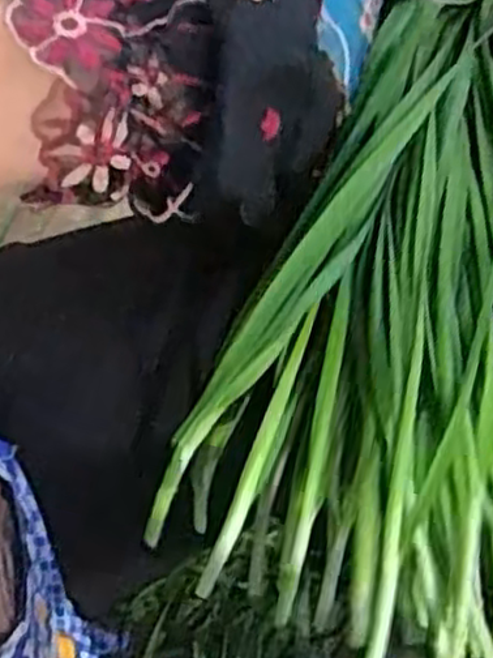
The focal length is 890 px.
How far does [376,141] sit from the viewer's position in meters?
0.333

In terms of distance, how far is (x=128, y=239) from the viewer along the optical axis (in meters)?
0.432

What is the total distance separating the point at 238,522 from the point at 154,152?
14.6cm

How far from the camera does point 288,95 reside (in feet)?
1.071

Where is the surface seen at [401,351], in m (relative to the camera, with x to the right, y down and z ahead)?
(0.055, 0.008, 0.316)

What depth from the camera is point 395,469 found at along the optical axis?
0.313 metres

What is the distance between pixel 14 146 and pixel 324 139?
11.8 centimetres

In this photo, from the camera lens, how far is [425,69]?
0.338 m

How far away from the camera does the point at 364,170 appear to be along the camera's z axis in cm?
33.1

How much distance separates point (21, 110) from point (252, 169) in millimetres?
87

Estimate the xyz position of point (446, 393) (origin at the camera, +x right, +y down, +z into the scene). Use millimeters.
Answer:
(69, 22, 307)

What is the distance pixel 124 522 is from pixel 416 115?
0.820 ft

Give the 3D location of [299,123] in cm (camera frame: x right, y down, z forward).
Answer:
(2.0, -7.8, 33.6)

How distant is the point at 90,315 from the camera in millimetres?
442

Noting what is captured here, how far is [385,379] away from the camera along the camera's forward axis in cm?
32.1

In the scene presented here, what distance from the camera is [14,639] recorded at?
31.7 cm
